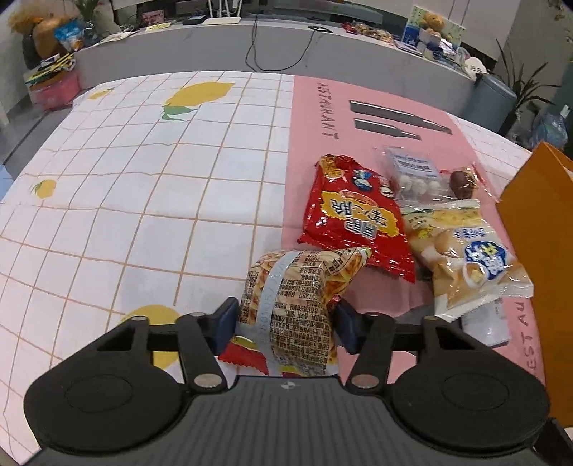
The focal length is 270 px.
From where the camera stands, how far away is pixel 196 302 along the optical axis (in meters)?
0.170

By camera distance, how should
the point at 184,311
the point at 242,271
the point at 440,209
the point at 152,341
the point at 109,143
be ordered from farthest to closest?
the point at 109,143 → the point at 440,209 → the point at 242,271 → the point at 184,311 → the point at 152,341

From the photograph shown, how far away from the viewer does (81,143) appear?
0.827 ft

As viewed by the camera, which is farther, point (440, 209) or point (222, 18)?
point (222, 18)

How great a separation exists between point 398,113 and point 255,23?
1135mm

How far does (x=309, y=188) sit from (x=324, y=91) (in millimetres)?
214

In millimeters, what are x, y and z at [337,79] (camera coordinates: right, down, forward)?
(264, -845, 1215)

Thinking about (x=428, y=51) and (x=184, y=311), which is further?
(x=428, y=51)

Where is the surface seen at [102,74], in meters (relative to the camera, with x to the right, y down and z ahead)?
(-1.113, -0.996, 1.084)

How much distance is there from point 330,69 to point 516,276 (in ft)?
4.482

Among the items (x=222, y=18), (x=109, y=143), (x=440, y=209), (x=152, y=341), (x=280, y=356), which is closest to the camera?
(x=152, y=341)

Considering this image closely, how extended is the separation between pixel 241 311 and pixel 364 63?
4.683ft

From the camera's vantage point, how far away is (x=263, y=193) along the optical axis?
0.227 m

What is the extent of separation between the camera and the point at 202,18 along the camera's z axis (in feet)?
3.296

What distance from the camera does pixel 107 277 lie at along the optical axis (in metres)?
0.168

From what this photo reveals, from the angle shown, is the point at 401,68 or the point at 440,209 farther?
the point at 401,68

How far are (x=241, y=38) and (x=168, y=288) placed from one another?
134.5 centimetres

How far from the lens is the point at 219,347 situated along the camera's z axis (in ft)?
0.322

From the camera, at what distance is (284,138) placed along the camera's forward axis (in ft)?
0.904

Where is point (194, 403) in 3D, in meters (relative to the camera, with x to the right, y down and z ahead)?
(-0.022, 0.039, 0.052)

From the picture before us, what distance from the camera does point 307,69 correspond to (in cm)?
117.8

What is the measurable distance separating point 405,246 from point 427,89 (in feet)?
4.850

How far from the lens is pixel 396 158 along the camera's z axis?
0.812 feet
